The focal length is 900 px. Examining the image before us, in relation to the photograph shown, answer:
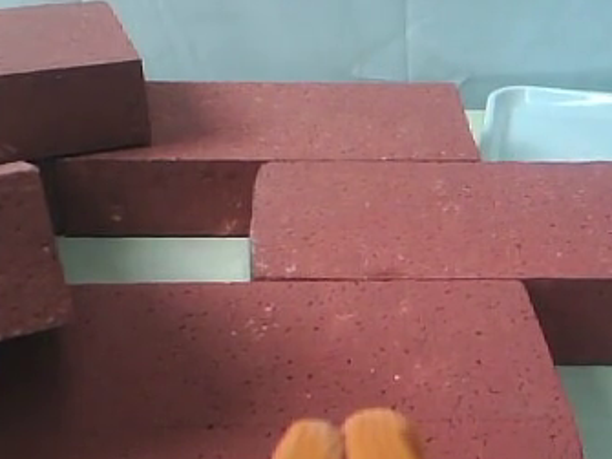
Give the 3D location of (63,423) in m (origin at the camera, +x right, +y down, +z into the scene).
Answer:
(-0.085, 0.068, 0.322)

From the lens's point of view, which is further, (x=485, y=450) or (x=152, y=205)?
(x=152, y=205)

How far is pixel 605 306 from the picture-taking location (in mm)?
405

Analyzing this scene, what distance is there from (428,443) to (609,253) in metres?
0.158

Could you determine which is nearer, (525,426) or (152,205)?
(525,426)

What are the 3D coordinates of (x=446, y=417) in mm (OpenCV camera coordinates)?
(51, 68, 321)

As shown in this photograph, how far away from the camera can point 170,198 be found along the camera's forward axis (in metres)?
0.512

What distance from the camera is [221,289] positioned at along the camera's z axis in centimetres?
38.9

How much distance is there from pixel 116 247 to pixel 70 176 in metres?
0.047

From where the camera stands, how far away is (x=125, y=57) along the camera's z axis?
0.485 m

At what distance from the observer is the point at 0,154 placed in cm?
49.0

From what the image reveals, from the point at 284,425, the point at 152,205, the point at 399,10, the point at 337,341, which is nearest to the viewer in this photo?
the point at 284,425

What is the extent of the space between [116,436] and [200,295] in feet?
0.280

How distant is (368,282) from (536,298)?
7.8 centimetres

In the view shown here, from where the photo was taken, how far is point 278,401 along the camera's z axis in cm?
33.0

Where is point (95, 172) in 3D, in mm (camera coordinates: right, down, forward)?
(-115, -31, 502)

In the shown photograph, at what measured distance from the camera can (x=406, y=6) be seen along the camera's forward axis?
67.7 cm

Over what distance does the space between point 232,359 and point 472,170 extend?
0.201 metres

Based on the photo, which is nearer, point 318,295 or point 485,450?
point 485,450

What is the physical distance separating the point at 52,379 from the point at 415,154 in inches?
9.83

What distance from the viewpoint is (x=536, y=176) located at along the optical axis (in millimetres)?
483

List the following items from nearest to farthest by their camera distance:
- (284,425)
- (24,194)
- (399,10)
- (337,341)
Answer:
(24,194) → (284,425) → (337,341) → (399,10)

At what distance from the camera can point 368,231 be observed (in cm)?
43.5
